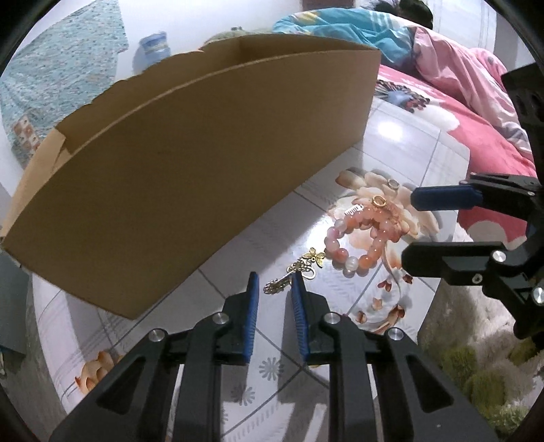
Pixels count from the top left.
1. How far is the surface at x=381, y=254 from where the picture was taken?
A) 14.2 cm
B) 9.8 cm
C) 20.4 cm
A
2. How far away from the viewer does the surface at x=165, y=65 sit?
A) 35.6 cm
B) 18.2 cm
B
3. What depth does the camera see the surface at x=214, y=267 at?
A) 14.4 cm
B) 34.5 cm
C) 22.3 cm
A
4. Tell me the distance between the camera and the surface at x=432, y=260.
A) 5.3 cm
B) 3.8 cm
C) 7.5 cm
C
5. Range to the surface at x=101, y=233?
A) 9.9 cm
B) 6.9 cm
B
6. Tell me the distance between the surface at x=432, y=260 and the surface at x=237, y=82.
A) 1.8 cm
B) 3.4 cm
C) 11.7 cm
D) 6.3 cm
C
